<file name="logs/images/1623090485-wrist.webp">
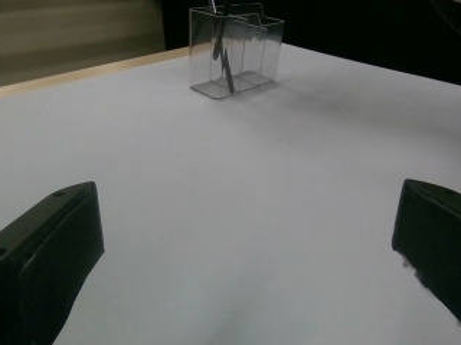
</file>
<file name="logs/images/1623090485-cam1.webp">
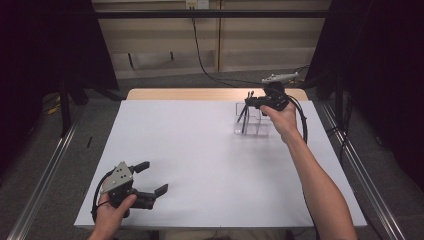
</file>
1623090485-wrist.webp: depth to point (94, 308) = 16.7 centimeters
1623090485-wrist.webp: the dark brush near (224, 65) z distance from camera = 38.9 centimeters
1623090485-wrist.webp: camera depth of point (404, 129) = 37.9 centimeters
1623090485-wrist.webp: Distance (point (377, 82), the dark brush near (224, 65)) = 27.6 centimeters
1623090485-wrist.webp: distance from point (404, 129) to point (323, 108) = 9.8 centimeters
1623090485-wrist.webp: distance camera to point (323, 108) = 41.4 centimeters
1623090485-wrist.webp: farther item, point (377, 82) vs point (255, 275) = point (377, 82)
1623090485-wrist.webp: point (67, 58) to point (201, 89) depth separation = 103.9 centimeters
